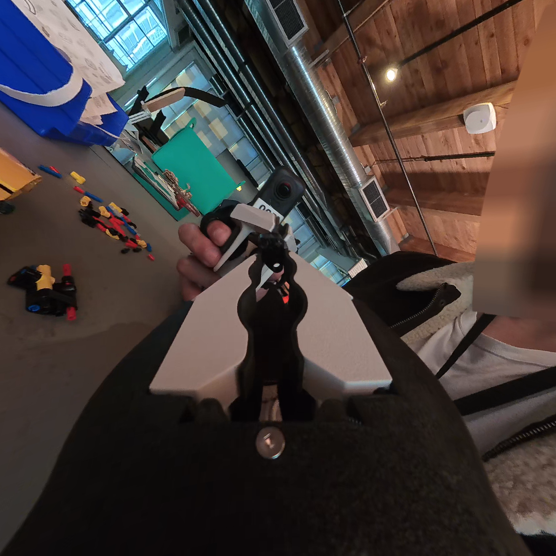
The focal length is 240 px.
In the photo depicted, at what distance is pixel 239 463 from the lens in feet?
0.15

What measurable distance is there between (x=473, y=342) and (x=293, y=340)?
0.938 feet

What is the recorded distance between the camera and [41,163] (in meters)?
0.28

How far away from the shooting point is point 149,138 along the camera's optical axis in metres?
2.37

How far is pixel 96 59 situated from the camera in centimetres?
43.2

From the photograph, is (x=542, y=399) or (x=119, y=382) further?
(x=542, y=399)

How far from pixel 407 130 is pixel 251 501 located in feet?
12.17

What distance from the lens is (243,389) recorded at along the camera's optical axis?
0.240 ft

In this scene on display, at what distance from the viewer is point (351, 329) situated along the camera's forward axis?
0.08 m

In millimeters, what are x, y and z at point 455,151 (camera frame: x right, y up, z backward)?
(2230, 1586, -3017)

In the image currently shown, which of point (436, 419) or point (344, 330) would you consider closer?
point (436, 419)

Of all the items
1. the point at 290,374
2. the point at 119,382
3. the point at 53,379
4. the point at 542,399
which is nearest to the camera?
the point at 119,382

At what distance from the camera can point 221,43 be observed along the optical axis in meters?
4.51

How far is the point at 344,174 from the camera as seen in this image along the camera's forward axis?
381.0 centimetres

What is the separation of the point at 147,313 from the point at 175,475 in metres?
0.24

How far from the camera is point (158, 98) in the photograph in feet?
3.86

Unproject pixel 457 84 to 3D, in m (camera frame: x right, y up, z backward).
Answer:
(1.849, 1.992, -2.474)

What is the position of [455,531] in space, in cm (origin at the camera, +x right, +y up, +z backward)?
(2.9, -4.2, -4.0)

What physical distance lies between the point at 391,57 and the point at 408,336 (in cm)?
384.1

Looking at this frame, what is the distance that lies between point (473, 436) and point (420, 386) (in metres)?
0.22

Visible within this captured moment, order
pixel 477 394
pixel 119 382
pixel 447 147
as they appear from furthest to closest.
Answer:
pixel 447 147 → pixel 477 394 → pixel 119 382

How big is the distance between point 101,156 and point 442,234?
4910mm

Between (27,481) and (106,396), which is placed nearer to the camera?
(106,396)
